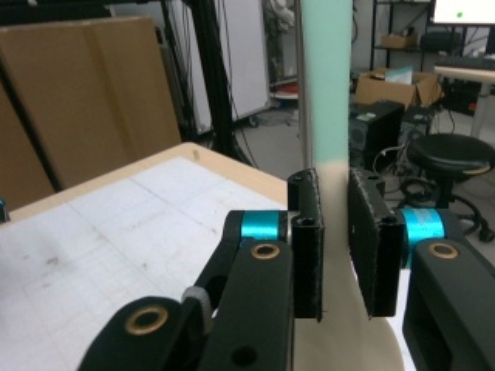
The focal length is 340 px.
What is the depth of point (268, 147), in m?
2.476
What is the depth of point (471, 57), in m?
1.547
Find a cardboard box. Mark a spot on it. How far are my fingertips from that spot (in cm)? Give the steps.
Where the fingertips would meet: pixel (324, 204), depth ~ 11.2 cm
Cardboard box: pixel (419, 93), depth ~ 269.4 cm
Ahead = object depth - fingertip depth = 269.4 - 11.2 = 258.2 cm
Right of the fingertips ~ 97.0 cm
Down from the fingertips ~ -74.3 cm
Distance = sqrt(ahead**2 + right**2 + down**2) = sqrt(258.2**2 + 97.0**2 + (-74.3)**2) = 285.7 cm
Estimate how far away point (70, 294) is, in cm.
47.0
